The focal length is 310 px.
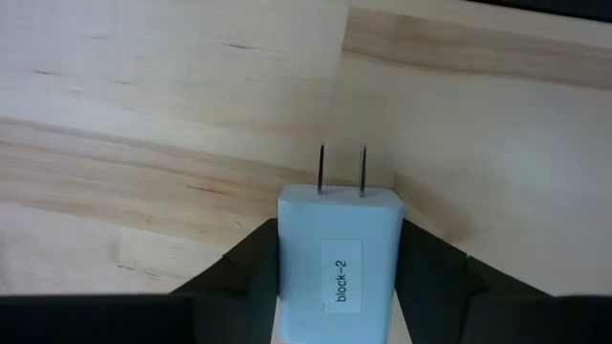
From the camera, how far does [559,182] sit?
0.10 m

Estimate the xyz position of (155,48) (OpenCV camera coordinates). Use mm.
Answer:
(-50, -42, 101)

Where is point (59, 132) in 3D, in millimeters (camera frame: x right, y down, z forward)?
(-88, -15, 108)

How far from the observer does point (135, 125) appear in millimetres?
106

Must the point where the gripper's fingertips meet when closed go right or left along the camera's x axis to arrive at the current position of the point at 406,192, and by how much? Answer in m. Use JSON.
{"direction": "right", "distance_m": 0.022}

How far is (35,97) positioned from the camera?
107 millimetres

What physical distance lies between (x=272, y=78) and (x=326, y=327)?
0.08m

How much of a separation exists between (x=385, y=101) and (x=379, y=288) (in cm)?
5.6

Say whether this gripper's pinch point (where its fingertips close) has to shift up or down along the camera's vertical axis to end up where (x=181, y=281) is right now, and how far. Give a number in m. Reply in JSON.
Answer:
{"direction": "down", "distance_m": 0.020}

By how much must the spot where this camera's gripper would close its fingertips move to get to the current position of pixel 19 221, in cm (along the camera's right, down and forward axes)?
(-11.9, -0.2, 0.6)

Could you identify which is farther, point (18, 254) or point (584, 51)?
point (18, 254)

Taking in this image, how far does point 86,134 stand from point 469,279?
0.410 feet

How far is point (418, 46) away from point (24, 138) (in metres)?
0.14

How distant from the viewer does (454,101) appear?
97 mm

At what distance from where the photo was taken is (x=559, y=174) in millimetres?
98

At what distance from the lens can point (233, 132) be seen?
103 millimetres

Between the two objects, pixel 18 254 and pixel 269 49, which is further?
pixel 18 254

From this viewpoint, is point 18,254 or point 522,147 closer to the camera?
point 522,147

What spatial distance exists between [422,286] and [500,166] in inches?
1.95

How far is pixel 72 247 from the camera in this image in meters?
0.12

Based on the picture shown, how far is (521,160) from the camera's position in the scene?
0.10 metres

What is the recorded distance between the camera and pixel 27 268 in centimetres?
11.9

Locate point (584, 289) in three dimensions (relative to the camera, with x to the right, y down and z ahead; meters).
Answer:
(0.094, 0.039, 0.104)

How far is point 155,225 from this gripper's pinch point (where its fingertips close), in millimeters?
66

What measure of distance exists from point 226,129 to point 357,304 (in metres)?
0.07
